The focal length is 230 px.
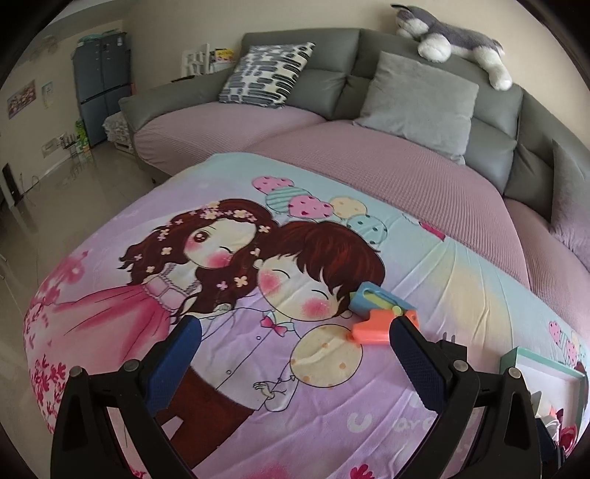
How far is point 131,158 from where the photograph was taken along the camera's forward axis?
5.693ft

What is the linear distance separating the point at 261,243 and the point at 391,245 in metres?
0.165

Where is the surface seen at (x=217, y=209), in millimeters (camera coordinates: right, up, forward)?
(-107, 63, 300)

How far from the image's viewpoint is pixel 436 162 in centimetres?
50.4

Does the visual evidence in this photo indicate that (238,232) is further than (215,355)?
Yes

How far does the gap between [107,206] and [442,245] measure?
1.912m

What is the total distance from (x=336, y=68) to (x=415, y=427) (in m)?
1.168

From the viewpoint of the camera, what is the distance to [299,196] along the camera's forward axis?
33.2 cm

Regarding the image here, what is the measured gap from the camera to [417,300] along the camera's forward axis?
0.223 metres

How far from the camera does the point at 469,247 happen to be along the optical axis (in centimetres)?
31.2

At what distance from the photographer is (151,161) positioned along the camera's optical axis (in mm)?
802

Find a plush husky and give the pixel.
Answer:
(453, 40)

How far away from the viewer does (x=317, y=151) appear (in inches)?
19.16

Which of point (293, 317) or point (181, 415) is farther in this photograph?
point (293, 317)

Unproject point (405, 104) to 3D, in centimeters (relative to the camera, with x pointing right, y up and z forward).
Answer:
(36.1, 48.7, 55.1)

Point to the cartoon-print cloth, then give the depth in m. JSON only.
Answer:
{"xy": [257, 368], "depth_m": 0.177}

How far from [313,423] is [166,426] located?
0.410ft

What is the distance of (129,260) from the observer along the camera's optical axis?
23.7cm

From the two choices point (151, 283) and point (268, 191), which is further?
point (268, 191)
